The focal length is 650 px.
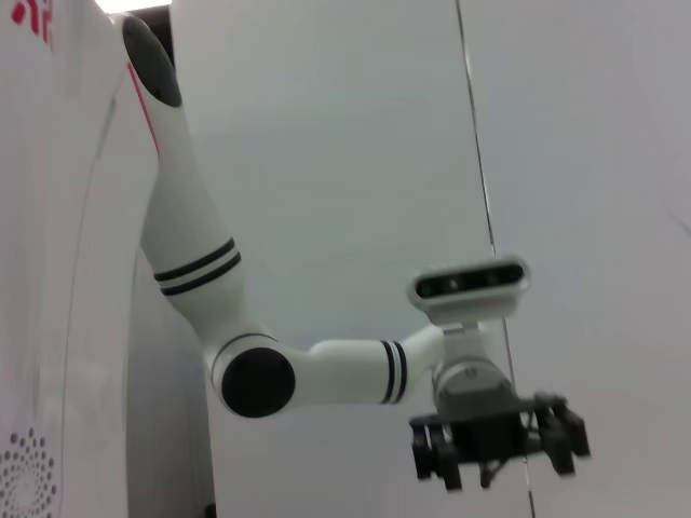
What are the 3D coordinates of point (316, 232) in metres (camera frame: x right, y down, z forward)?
(-0.049, -0.038, 0.892)

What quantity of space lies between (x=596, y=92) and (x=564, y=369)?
1.198ft

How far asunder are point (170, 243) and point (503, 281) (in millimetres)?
292

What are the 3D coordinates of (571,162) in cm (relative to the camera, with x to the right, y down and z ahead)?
(28.6, -12.8, 85.8)

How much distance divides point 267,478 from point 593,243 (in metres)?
0.52

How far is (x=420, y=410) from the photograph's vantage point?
0.85 metres

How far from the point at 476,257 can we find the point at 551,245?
0.10 meters

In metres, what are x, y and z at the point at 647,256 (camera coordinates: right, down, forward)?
(0.371, -0.005, 0.832)

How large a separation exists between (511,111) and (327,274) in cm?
32.9

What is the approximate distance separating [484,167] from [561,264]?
0.16 m

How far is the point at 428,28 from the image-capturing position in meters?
0.91

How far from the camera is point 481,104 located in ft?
2.90

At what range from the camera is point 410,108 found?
0.90m

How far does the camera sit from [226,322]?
61.7 cm

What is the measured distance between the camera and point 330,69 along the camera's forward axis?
0.92m

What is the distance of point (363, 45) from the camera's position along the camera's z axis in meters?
0.92

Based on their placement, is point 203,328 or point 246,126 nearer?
point 203,328

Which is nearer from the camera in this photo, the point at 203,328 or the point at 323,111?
the point at 203,328

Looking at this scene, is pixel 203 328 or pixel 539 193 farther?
pixel 539 193

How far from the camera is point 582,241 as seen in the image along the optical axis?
2.772 ft

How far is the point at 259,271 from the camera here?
2.936ft
